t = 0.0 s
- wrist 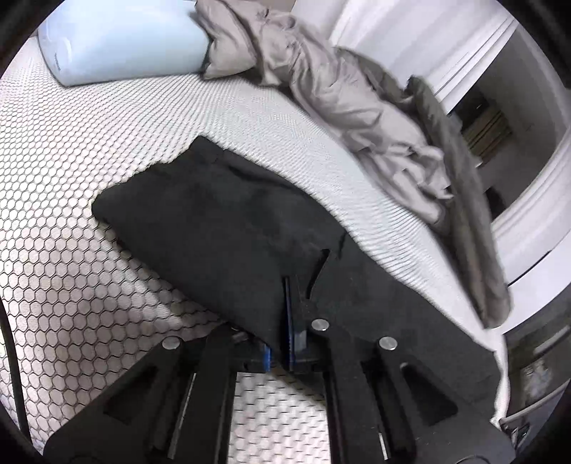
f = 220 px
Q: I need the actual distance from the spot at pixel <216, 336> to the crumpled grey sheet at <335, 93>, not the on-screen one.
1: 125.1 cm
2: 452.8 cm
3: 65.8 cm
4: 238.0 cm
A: 3: 65.8 cm
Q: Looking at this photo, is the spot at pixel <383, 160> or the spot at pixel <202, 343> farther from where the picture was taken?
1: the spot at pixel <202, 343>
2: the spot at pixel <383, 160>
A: 2: the spot at pixel <383, 160>
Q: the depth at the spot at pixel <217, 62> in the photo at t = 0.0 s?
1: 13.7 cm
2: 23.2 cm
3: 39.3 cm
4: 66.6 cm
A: 3: 39.3 cm
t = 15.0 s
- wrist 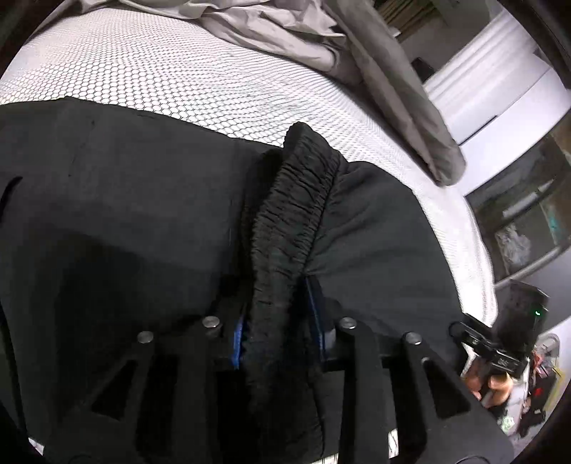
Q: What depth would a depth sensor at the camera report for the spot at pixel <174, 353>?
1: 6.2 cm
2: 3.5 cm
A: 1: 6.2 cm
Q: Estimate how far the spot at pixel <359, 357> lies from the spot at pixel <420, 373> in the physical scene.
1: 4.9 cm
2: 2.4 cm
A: 2: 2.4 cm
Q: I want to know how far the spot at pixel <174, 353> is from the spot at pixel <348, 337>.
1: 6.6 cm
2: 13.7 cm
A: 1: 6.6 cm
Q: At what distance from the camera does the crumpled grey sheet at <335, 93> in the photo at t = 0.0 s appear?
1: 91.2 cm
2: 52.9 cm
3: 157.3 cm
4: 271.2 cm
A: 2: 52.9 cm
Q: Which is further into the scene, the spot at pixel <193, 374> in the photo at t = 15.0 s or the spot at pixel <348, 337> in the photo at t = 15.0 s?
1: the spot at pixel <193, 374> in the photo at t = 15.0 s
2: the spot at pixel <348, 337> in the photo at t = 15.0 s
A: 2: the spot at pixel <348, 337> in the photo at t = 15.0 s
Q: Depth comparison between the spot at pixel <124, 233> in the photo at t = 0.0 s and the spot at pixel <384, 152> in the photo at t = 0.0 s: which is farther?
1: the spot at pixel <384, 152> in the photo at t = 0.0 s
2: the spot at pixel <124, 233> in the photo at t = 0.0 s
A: 1: the spot at pixel <384, 152> in the photo at t = 0.0 s
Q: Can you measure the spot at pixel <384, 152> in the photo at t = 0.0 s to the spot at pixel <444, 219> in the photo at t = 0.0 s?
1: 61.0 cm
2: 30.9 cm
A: 2: 30.9 cm
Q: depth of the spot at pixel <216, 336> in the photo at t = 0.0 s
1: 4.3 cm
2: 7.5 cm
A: 2: 7.5 cm
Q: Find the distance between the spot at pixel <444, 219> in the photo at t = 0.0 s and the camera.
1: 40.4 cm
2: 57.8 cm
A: 2: 57.8 cm
